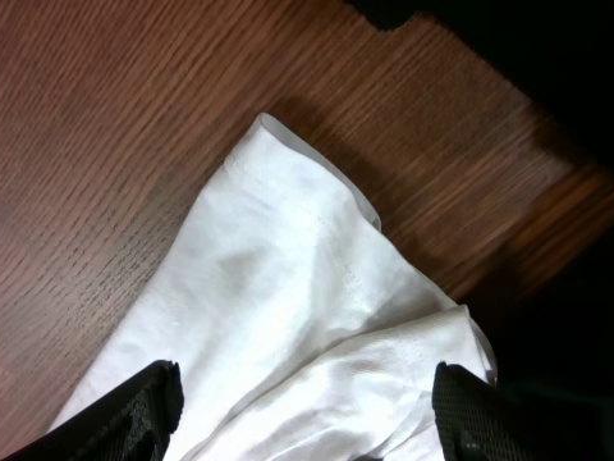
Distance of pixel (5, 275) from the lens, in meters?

0.202 m

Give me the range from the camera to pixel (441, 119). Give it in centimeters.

15.3 cm

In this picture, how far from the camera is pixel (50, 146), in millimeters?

178 mm

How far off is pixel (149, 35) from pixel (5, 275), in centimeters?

13.7 cm

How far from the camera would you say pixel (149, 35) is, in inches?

6.2 in

